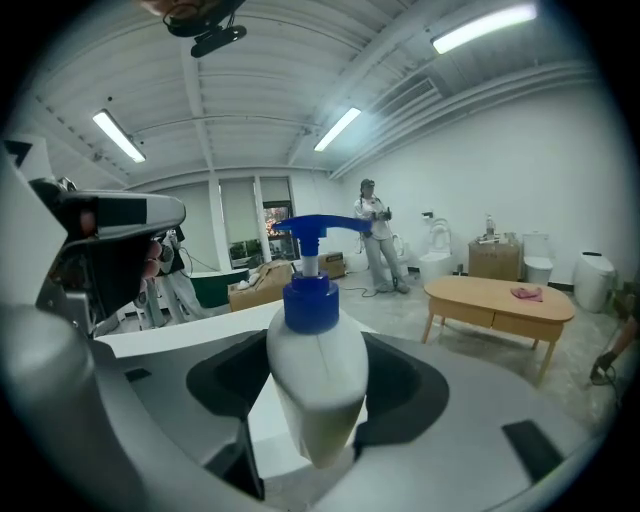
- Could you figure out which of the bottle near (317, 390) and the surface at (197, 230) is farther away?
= surface at (197, 230)
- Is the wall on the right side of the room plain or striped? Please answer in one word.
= Plain
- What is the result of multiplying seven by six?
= Seven multiplied by six is forty-two.
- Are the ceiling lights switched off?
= No, the ceiling lights are switched on.
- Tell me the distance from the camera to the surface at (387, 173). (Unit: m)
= 2.79
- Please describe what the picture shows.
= The picture shows a white pump bottle with a blue top held between gripper jaws, in a white room with a wooden table, cardboard boxes, toilets and a person standing in the background.
